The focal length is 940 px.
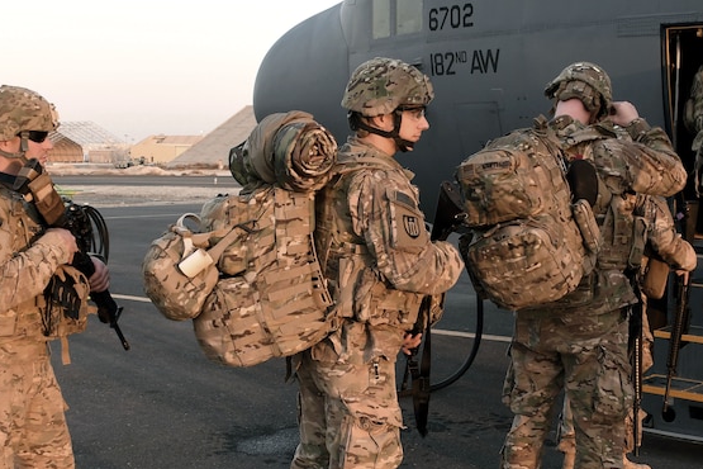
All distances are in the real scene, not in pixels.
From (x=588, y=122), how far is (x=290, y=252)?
77.8 inches

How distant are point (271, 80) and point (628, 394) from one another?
240 inches

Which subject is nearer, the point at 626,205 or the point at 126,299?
the point at 626,205

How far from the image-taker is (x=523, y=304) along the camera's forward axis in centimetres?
414

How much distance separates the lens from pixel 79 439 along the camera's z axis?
676 centimetres

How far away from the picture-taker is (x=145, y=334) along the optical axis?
1049 cm

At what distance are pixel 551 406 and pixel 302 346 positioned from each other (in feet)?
5.08

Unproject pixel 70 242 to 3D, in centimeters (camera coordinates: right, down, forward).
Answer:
(-122, 4, 414)

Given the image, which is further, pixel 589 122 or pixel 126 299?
pixel 126 299

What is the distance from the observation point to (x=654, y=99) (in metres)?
6.54

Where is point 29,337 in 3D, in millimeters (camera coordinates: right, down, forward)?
(-1460, 469, 4349)

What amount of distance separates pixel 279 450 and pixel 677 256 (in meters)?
3.04

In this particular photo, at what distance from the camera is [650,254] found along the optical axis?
4728mm

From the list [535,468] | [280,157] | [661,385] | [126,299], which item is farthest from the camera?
[126,299]

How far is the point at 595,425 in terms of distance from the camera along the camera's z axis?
4441 mm

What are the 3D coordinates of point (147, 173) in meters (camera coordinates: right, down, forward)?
(-16.18, -4.90, 75.48)

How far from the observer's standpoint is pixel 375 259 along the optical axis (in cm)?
375

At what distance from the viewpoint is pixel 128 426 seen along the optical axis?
7047 mm

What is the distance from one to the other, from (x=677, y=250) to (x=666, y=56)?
7.41ft

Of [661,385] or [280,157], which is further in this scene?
[661,385]

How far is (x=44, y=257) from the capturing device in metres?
4.07

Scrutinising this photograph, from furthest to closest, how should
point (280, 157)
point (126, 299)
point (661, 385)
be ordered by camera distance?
point (126, 299) > point (661, 385) > point (280, 157)

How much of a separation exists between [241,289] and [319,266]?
34cm
